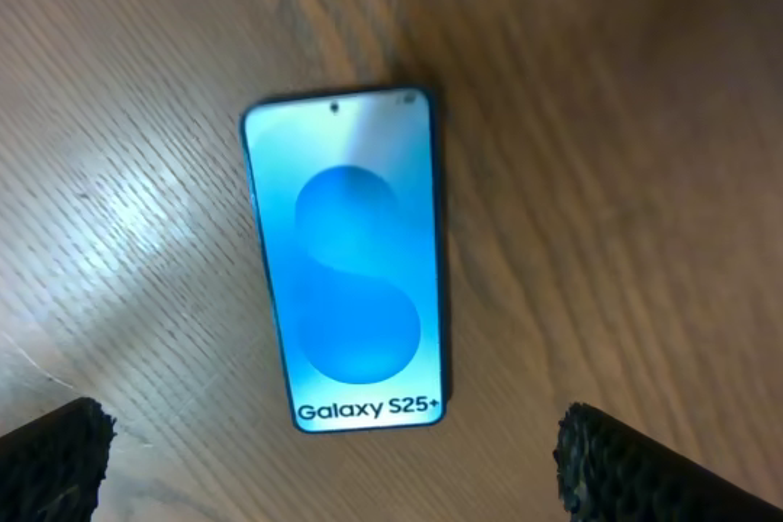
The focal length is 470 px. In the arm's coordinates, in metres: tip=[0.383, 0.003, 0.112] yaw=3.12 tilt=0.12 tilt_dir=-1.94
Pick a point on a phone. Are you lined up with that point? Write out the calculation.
Phone: at (341, 145)
Going straight down, the gripper lands at: (324, 254)
Error right in the image ≈ 0.007 m
Error up in the image ≈ 0.045 m
Image right, in the arm's axes = (cos(yaw), sin(yaw)) = (cos(3.12), sin(3.12)) = (-1.000, 0.022)
Image up, in the arm's axes = (-sin(yaw), cos(yaw)) = (-0.022, -1.000)
Move = error right · image right + error up · image up = 0.007 · (-1.000, 0.022) + 0.045 · (-0.022, -1.000) = (-0.008, -0.045) m
New position = tip + move = (0.383, 0.003) + (-0.008, -0.045) = (0.375, -0.042) m
Distance to move = √((-0.008)² + (-0.045)²) = 0.046 m
Lined up (within 0.02 m)? 0.046 ≥ 0.02, so no
